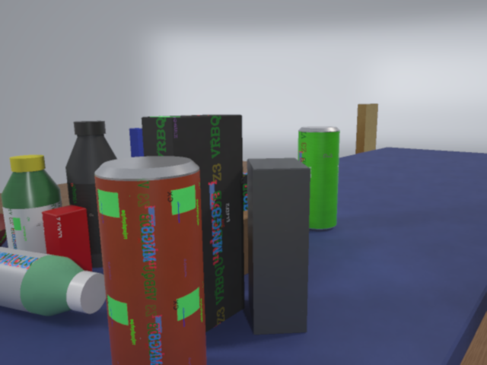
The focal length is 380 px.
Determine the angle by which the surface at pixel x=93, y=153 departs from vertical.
25 deg
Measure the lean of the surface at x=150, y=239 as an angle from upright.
0 deg
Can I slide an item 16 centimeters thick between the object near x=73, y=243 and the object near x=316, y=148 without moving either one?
yes
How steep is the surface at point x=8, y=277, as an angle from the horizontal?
58 deg
